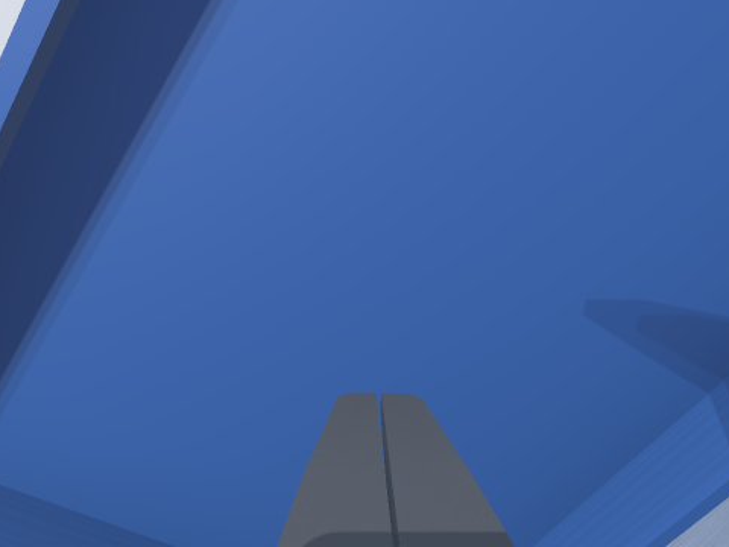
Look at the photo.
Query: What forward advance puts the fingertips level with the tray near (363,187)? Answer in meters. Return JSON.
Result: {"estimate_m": 0.059}
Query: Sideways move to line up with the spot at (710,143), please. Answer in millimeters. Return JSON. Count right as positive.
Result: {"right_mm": 79}
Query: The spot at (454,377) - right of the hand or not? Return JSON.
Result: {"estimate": true}
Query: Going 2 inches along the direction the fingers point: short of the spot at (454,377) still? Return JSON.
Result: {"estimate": true}
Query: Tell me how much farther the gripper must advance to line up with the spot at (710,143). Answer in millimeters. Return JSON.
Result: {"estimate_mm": 63}
